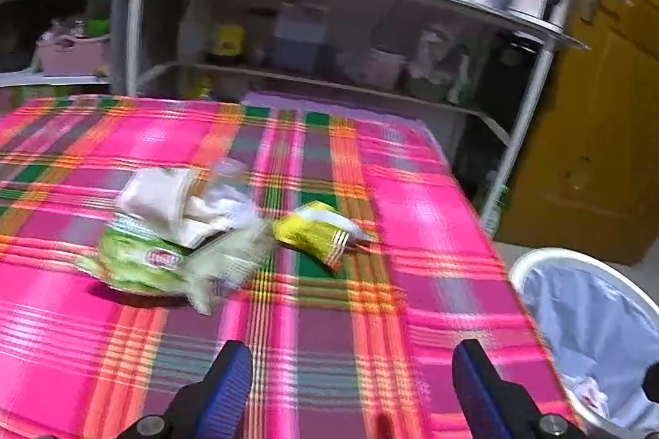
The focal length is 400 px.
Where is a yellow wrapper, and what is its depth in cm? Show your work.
Pixel: (318, 234)
Edges: (310, 257), (335, 209)
Apparent size = √((335 - 310)² + (257 - 209)²) = 54 px
True size ≈ 3.7 cm
Distance = focal length × true size / apparent size = 400 × 3.7 / 54 = 27.4 cm
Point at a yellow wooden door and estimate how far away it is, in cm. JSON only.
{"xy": [649, 51], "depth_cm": 89.0}
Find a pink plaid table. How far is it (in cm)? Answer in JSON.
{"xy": [38, 340], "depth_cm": 16.2}
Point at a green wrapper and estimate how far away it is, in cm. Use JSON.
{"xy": [138, 254], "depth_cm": 19.7}
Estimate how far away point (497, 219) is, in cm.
116.4
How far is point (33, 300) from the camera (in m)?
0.181
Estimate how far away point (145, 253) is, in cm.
19.8
